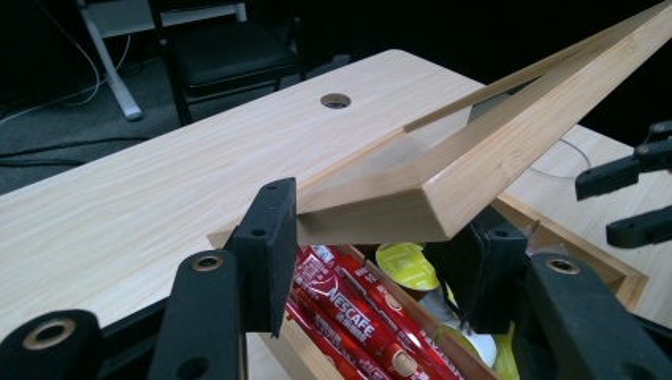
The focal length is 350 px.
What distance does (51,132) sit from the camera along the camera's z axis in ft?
4.90

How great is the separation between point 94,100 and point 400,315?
1996 millimetres

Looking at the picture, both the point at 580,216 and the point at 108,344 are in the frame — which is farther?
the point at 580,216

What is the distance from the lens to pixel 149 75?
1.90 metres

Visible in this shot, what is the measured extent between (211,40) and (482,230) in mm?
1352

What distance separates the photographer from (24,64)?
1339mm

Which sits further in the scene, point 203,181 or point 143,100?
point 143,100

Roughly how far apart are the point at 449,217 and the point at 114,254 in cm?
36.2

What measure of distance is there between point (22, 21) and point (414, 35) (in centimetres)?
142.3

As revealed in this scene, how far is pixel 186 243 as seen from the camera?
13.72 inches

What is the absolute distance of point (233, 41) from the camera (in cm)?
121.0

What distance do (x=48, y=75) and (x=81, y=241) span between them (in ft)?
4.88

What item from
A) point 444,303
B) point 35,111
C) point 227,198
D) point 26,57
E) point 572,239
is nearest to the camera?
point 444,303

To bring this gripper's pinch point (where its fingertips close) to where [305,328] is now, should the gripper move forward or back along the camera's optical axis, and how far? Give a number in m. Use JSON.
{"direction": "forward", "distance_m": 0.112}

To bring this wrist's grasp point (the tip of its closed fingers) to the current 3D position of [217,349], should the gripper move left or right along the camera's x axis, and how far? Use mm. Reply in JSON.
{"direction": "left", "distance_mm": 26}

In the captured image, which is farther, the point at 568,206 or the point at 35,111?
the point at 35,111

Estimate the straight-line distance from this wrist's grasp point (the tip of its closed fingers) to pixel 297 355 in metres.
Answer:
0.14

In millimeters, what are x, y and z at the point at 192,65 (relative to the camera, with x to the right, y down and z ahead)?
(-450, -391, 1073)

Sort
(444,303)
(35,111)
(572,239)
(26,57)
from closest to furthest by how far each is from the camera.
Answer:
1. (444,303)
2. (572,239)
3. (26,57)
4. (35,111)

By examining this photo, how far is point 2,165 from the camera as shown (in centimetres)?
131.7

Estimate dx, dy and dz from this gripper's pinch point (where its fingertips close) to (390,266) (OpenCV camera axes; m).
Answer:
(0.030, 0.048, 0.137)

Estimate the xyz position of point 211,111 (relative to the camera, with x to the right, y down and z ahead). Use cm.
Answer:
(-58.1, -36.8, 160.3)

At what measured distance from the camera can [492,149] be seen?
8.1cm

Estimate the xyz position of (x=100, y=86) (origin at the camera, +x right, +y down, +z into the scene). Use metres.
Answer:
(-1.238, -0.547, 1.794)

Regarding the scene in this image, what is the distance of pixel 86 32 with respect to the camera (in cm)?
164.6

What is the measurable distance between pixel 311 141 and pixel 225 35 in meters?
0.99

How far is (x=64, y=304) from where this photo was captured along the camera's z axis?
0.975 feet
